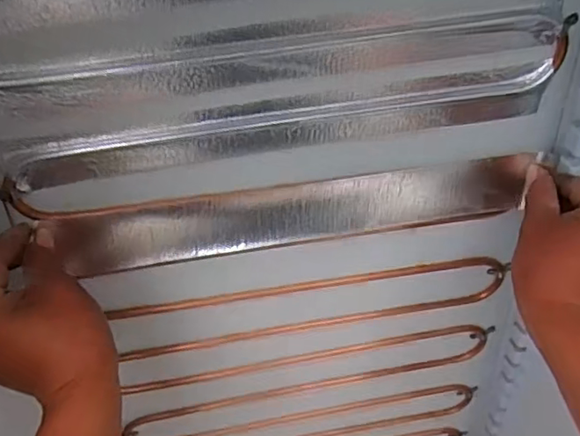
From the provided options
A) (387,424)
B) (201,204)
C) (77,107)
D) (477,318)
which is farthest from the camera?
(387,424)

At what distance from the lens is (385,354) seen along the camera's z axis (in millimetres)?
740

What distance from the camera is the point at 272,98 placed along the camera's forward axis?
17.67 inches

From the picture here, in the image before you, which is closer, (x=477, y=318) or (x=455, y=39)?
(x=455, y=39)

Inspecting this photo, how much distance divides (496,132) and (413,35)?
0.13 meters

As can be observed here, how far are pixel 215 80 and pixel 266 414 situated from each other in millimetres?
513

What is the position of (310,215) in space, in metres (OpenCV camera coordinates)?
(0.018, -0.002, 0.494)

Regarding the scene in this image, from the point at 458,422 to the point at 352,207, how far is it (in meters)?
0.54

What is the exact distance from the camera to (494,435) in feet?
2.60

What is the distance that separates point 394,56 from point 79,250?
286 mm

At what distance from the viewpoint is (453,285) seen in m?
0.65

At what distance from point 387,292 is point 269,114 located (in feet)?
0.99

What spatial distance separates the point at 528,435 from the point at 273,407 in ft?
1.06

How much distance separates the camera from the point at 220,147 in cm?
46.8

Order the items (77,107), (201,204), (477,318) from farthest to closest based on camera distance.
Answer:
1. (477,318)
2. (201,204)
3. (77,107)

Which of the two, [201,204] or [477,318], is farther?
[477,318]

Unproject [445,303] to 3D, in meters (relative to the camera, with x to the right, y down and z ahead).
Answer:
(0.178, 0.098, 0.666)

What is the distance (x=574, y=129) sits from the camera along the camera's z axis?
0.47 m

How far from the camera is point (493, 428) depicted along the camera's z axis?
79.0cm

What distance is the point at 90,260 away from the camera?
1.507ft

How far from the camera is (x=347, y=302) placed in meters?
0.69

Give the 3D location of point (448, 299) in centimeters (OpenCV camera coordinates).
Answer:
(18.0, 9.2, 65.9)
